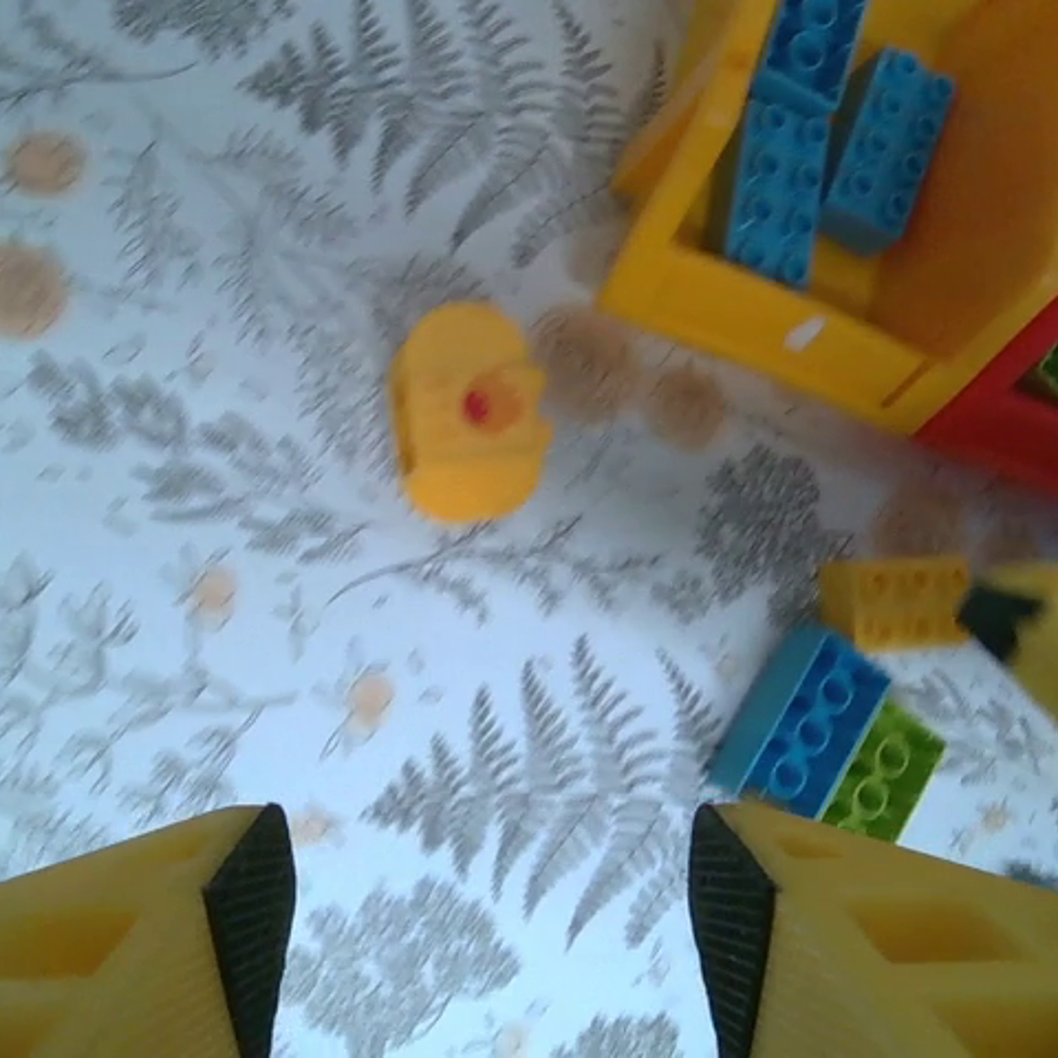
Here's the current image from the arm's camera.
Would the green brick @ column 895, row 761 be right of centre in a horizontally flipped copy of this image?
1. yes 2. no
2.
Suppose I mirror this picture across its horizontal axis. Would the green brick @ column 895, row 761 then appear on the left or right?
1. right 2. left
1.
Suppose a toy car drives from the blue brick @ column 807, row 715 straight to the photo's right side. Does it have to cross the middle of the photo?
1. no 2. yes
1.
